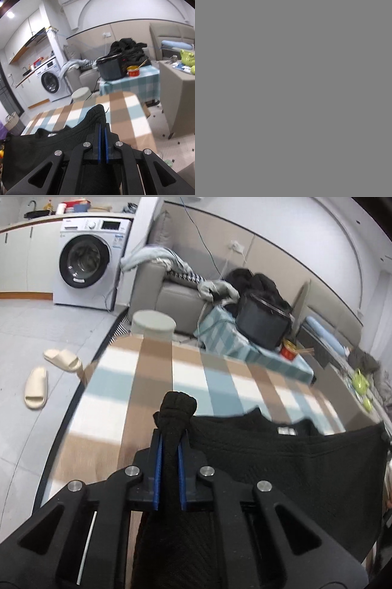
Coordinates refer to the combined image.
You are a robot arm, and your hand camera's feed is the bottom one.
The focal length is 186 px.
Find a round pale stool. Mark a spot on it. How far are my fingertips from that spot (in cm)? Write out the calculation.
Where the fingertips would meet: pixel (169, 435), depth: about 13.1 cm
Round pale stool: pixel (153, 324), depth: about 103.4 cm
Ahead = object depth - fingertip depth = 103.4 - 13.1 = 90.3 cm
Right of the fingertips: about -9.0 cm
Down from the fingertips: about -39.8 cm
Distance = sqrt(ahead^2 + right^2 + down^2) = sqrt(90.3^2 + (-9.0)^2 + (-39.8)^2) = 99.1 cm
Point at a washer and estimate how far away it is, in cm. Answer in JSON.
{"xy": [90, 260], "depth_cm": 114.6}
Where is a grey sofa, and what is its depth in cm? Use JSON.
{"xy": [174, 297], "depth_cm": 117.6}
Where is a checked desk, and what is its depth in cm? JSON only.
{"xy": [126, 378], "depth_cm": 26.8}
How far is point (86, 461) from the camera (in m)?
0.16
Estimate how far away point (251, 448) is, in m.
0.20
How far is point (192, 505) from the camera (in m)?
0.06
